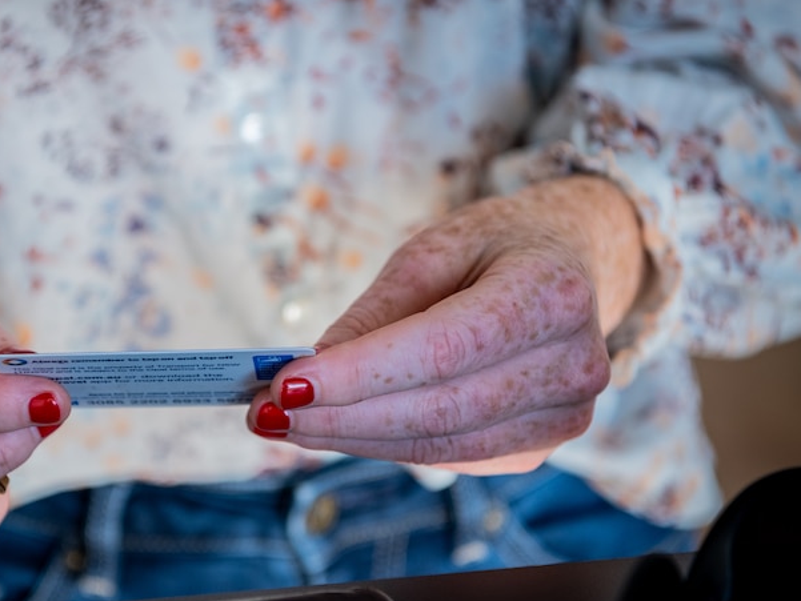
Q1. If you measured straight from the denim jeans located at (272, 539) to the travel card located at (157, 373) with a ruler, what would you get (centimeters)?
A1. 19.8 cm

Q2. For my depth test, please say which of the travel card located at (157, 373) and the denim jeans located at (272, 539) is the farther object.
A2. the denim jeans

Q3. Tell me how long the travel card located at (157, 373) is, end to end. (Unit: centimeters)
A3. 8.7 cm

